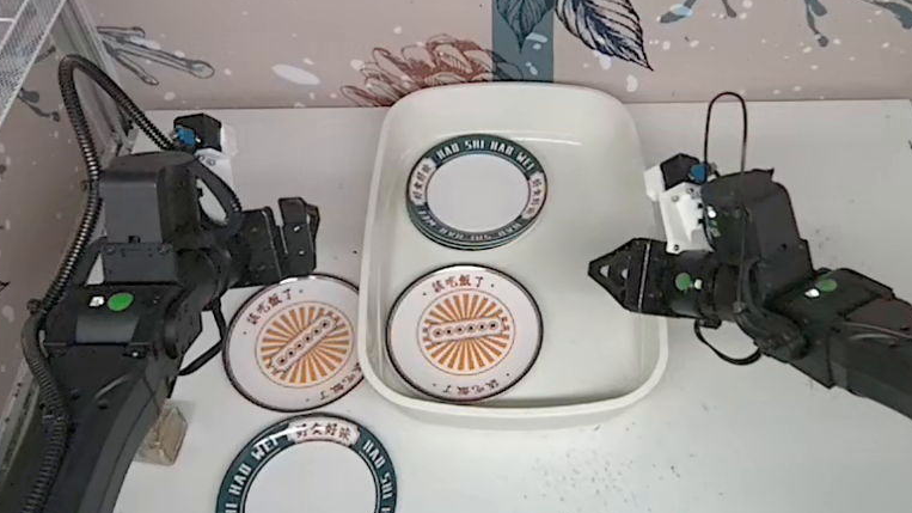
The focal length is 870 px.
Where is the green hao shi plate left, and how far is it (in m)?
(306, 504), 0.876 m
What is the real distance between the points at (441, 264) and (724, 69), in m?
0.502
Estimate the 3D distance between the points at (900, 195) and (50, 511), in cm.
105.4
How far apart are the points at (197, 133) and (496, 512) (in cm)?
48.3
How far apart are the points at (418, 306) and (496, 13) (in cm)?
41.1
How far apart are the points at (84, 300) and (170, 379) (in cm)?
7.5
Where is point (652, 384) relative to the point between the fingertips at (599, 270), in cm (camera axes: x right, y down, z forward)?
5.4, 11.5, 1.0
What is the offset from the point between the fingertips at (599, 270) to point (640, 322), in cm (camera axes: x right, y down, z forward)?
6.2, 7.0, 12.2
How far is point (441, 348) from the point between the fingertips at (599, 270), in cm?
22.2
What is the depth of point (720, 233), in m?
0.694
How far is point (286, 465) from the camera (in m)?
0.908
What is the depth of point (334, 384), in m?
0.968
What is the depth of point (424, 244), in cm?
107.9
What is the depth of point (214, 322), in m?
0.707
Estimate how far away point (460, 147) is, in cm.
116.5
